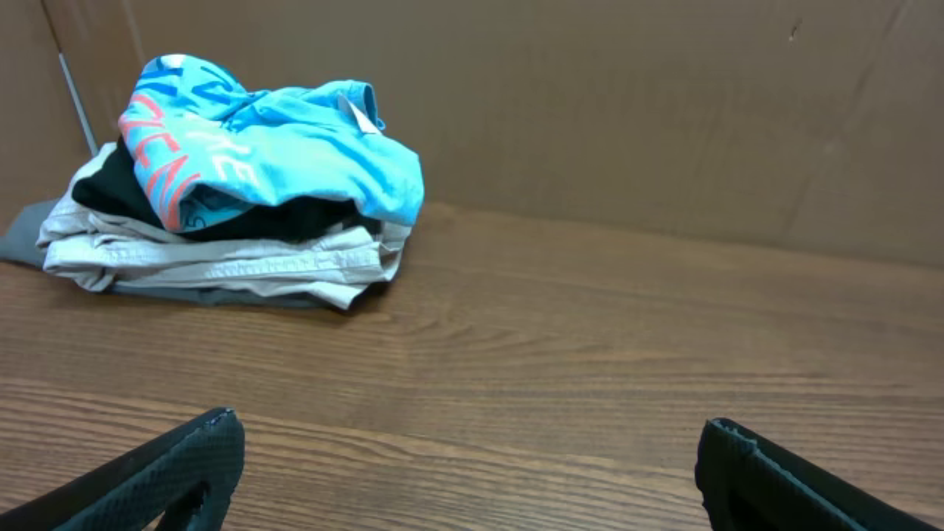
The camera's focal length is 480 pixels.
How far to go forward till I'm level with the black fabric at (106, 192)?

About 10.0 inches

Could you work out how far sideways the hand must move to line up with the black fabric at (106, 192)?

10.2 inches to the left

